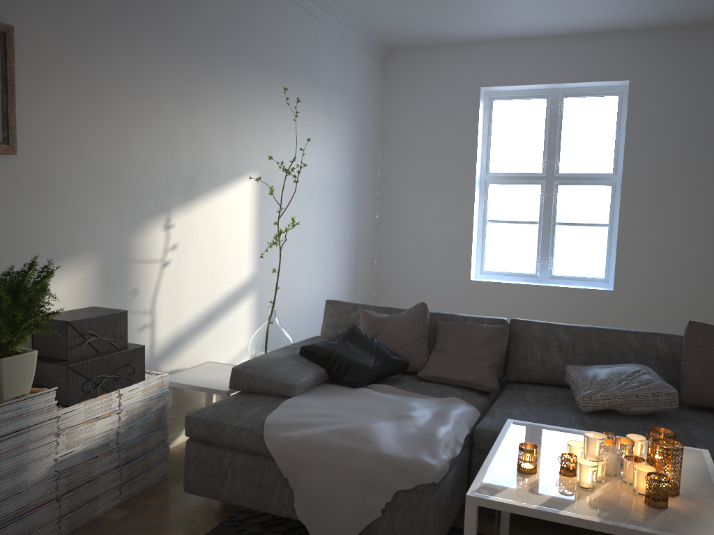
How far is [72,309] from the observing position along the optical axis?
2650 mm

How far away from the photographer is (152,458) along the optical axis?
2.80 m

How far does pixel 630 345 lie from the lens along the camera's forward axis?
3.03 m

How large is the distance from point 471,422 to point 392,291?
334 cm

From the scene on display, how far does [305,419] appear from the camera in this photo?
2.46m

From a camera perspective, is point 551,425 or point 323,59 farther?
point 323,59

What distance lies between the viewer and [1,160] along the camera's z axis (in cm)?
230

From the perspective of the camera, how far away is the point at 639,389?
262cm

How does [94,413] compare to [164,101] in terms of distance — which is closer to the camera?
[94,413]

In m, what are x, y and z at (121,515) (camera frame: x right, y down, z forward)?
(-0.96, 0.98, 2.53)

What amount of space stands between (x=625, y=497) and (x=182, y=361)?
92.9 inches

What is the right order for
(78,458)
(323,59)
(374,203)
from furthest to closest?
(374,203), (323,59), (78,458)

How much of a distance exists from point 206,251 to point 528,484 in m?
2.29

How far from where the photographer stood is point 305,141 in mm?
4476

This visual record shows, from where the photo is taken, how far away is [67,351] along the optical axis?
2400mm

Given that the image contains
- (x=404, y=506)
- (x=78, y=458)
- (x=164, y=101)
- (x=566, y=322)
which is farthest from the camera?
(x=566, y=322)

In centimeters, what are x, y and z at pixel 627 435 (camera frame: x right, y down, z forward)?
(89, 52, 203)

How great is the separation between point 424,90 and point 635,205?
2.08 metres

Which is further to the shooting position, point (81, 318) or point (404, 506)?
point (81, 318)

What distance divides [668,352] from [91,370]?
259 centimetres

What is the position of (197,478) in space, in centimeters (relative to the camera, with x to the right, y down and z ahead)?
(-65, 82, 251)

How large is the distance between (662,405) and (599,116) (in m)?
3.45

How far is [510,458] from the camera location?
6.49ft
